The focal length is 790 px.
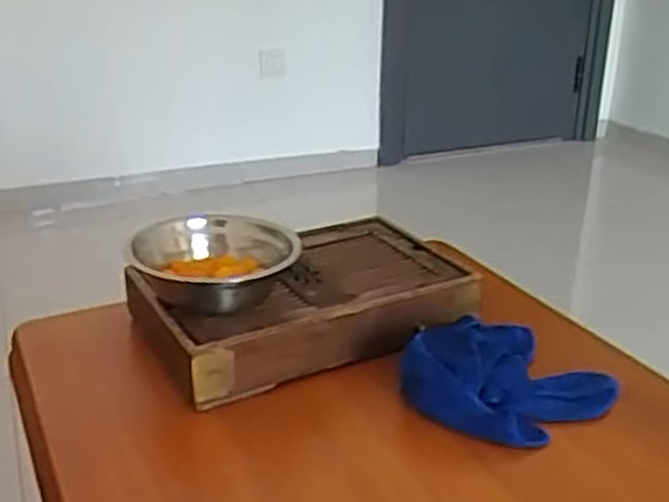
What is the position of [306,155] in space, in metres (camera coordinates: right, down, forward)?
(-0.093, -0.316, 2.628)

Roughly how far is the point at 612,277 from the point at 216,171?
1.254 meters

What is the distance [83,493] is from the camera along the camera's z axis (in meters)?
0.647

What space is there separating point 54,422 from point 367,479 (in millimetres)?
302

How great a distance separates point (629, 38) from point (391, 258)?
6.432ft

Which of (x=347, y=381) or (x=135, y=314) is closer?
(x=347, y=381)

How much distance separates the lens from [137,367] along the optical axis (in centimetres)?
81.1

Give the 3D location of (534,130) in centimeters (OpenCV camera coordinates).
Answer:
(68.3, -40.9, 271.0)

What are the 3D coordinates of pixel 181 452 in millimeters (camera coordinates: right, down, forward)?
(-134, 176, 694)

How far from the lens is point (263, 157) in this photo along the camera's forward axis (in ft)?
8.440

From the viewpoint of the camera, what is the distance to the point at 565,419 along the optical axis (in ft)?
2.298

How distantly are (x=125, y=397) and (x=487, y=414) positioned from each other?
345 millimetres

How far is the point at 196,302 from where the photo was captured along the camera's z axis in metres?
0.760

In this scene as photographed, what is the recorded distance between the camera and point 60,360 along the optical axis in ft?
2.692

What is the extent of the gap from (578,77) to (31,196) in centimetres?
167.7

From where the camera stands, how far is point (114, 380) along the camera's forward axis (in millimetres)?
794

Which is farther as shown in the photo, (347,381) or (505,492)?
(347,381)

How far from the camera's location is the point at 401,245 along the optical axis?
0.922 m

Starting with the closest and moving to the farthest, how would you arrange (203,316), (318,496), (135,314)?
(318,496), (203,316), (135,314)

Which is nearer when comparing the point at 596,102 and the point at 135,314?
the point at 135,314

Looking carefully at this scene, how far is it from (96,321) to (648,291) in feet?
5.763

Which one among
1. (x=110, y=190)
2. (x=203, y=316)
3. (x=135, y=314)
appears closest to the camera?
(x=203, y=316)

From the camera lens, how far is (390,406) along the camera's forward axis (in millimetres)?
733
